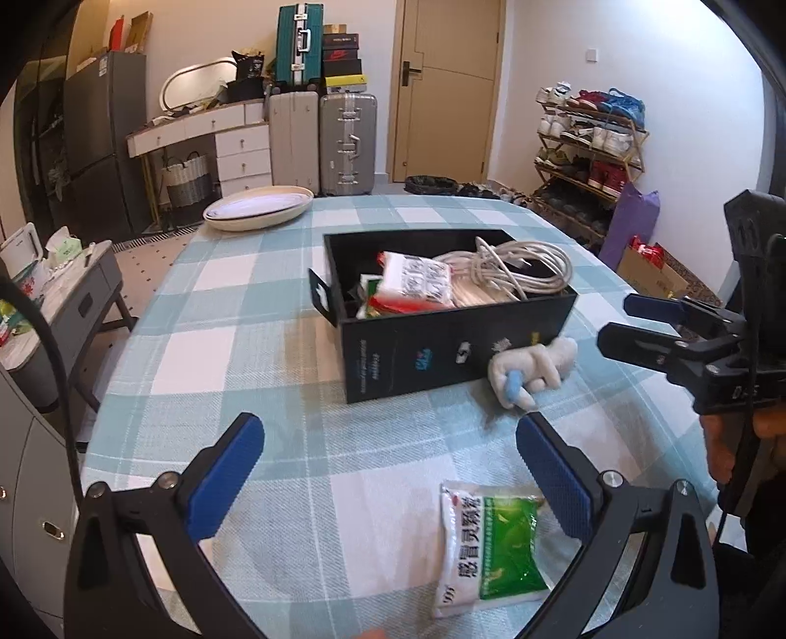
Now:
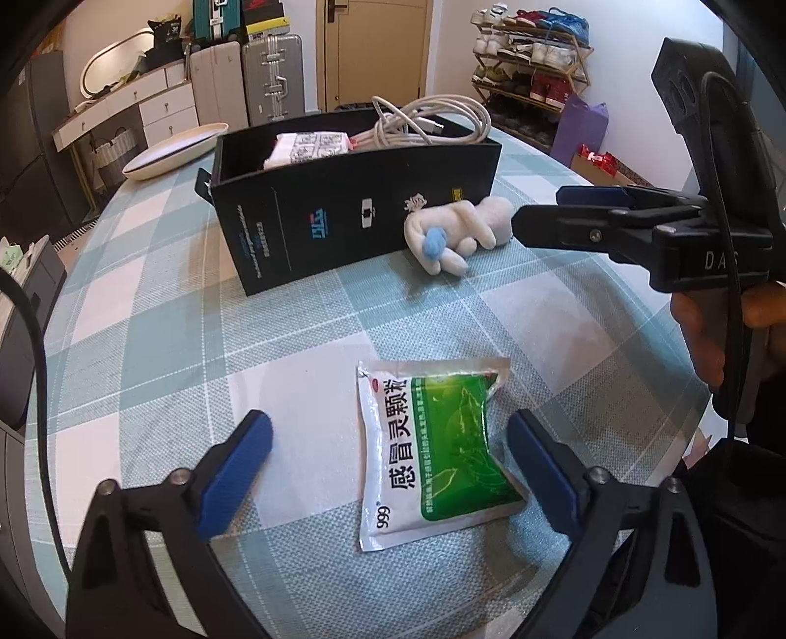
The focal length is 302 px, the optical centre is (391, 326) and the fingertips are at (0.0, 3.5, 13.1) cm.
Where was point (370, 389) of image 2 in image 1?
[450, 503]
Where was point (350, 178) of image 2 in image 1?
[457, 326]
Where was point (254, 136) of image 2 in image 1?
[358, 242]
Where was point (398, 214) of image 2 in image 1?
[486, 351]
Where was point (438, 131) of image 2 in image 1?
[525, 269]
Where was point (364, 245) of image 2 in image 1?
[454, 374]
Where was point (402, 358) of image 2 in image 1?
[477, 480]
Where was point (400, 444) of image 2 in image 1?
[470, 546]
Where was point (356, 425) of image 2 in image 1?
[437, 529]
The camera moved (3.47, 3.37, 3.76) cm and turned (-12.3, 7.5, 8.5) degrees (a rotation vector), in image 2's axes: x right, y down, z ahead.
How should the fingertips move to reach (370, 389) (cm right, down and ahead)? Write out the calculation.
In image 1: (450, 503)
Lens distortion: too large to triangulate
Depth ≈ 13.3 cm
Right of the camera = (x − centre x) × depth / focal length = (370 − 391) × 13.3 / 302 = -0.9 cm
Down from the camera = (y − centre y) × depth / focal length = (389 − 326) × 13.3 / 302 = 2.8 cm
From the fingertips = (right, down, depth) − fingertips = (-0.9, 2.8, 13.3) − (0.0, 3.5, 13.1) = (-0.9, -0.7, 0.2) cm
Between the fingers? yes
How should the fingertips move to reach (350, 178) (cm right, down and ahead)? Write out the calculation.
In image 1: (457, 326)
Lens distortion: too large to triangulate
Depth ≈ 14.1 cm
Right of the camera ≈ -2.1 cm
Down from the camera ≈ -7.6 cm
From the fingertips = (right, down, depth) − fingertips = (-2.1, -7.6, 14.1) − (0.0, 3.5, 13.1) = (-2.1, -11.1, 1.0) cm
Between the fingers? no
